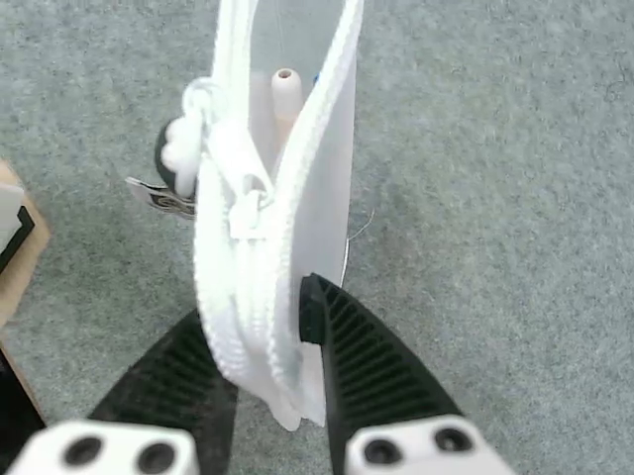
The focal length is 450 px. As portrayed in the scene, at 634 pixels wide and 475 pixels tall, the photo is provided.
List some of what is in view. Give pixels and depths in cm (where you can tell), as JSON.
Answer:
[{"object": "pale pen", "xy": [285, 94]}, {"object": "fuzzy grey table", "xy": [476, 199], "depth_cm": 32.5}, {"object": "smooth white pouch", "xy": [332, 179]}]

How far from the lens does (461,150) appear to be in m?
0.322

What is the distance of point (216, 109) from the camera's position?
0.110m

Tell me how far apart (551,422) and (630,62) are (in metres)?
0.283

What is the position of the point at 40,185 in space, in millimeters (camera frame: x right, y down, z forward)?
(-164, -28, 272)

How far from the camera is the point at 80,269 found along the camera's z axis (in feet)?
0.909

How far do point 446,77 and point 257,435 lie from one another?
27.8 centimetres

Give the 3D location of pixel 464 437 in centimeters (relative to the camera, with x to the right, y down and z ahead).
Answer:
(2.6, 3.5, 7.6)

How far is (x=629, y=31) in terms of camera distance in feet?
1.141

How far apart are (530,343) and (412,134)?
0.177 m

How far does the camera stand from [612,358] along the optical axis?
0.348 m

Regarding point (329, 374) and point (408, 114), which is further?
point (408, 114)

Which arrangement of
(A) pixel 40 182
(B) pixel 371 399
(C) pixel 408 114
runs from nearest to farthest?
(B) pixel 371 399 → (A) pixel 40 182 → (C) pixel 408 114

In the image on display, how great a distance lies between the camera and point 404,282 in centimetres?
31.5

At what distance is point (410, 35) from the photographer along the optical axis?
31.4 centimetres

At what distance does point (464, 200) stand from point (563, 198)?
3.16 inches

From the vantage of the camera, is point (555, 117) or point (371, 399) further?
point (555, 117)

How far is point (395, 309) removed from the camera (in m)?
0.314
